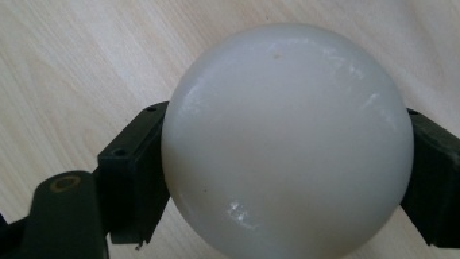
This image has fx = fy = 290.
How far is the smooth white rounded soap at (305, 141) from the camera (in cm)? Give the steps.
Physical span ≈ 6.4 cm
Edges: (162, 141), (412, 141)
Apparent span = 412 - 162 = 250 px
Distance from the camera = focal length * physical span / apparent span = 290 * 6.4 / 250 = 7.4 cm
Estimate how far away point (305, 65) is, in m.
0.069
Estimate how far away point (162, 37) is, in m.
0.157
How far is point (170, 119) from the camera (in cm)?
7.4
